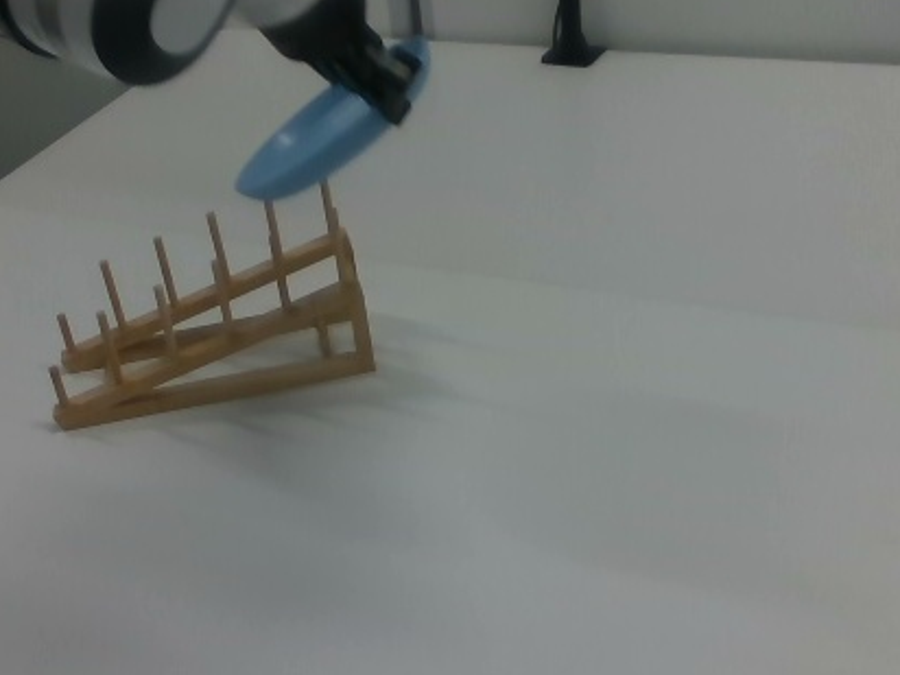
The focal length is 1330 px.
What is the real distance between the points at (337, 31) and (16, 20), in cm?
21.3
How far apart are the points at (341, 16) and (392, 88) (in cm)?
6.6
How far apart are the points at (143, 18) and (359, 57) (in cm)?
21.5
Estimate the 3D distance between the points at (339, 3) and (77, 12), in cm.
20.0
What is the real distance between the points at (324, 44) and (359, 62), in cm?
3.9
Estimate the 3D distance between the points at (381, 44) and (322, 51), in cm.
4.6
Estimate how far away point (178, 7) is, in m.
0.73
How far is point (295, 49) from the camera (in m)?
0.89
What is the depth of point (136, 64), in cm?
74.4
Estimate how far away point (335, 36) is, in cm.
87.9
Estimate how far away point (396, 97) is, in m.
0.93
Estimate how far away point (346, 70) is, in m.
0.93
